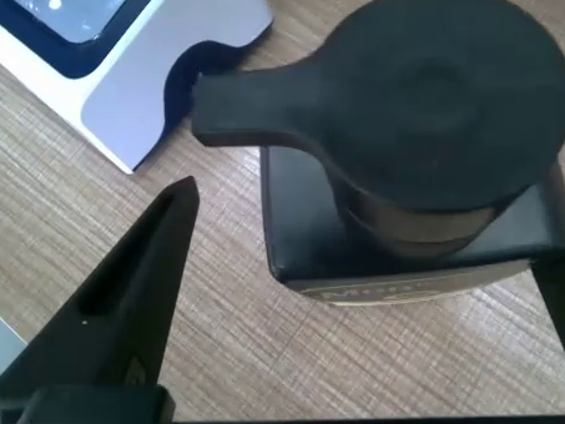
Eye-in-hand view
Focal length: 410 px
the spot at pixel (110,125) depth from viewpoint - 175 millimetres
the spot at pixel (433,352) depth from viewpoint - 165 millimetres
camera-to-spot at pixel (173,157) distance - 212 millimetres
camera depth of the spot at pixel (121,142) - 186 millimetres
